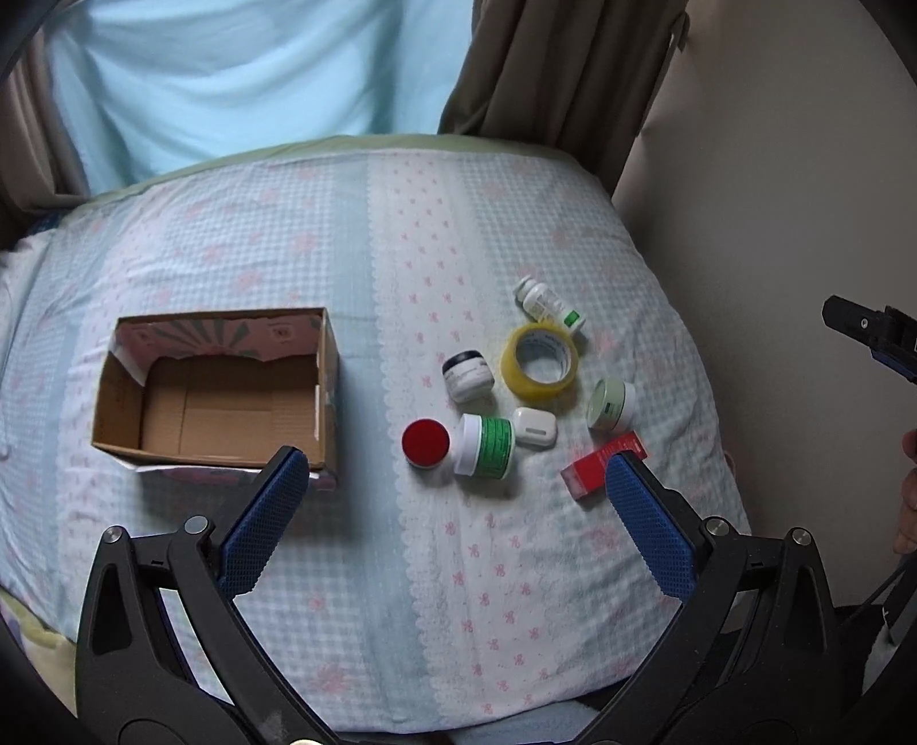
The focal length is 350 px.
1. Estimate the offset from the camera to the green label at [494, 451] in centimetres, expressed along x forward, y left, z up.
[35.4, -3.7, -10.4]
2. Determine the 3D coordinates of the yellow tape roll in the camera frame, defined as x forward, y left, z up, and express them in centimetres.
[48.0, -10.7, 1.4]
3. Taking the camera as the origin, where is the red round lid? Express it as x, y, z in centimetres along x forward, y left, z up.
[37.2, 3.7, -9.8]
